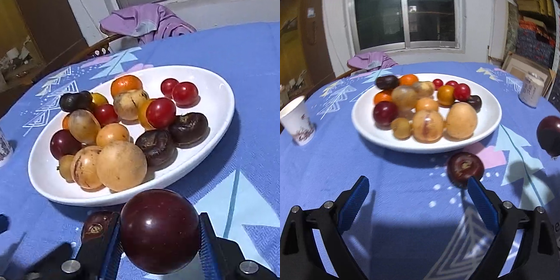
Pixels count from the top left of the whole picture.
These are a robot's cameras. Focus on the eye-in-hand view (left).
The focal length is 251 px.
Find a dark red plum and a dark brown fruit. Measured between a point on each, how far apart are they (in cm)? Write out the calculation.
Dark red plum: at (159, 231), depth ~ 9.9 cm
Dark brown fruit: at (96, 225), depth ~ 20.2 cm
Offset in the image plane ~ 6.1 cm
Depth offset = 20.2 - 9.9 = 10.3 cm
Distance = sqrt(offset in the image plane**2 + depth offset**2) = sqrt(6.1**2 + 10.3**2) = 12.0 cm
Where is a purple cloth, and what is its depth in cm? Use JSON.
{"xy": [147, 20], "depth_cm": 100.1}
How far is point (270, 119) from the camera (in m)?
0.26
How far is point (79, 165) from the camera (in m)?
0.23
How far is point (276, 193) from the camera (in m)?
0.20
